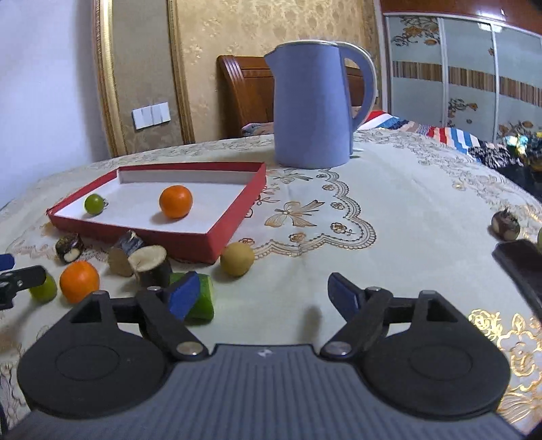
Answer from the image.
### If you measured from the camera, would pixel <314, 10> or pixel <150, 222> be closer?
pixel <150, 222>

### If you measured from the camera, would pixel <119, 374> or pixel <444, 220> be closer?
pixel <119, 374>

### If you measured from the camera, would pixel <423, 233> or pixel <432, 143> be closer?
pixel <423, 233>

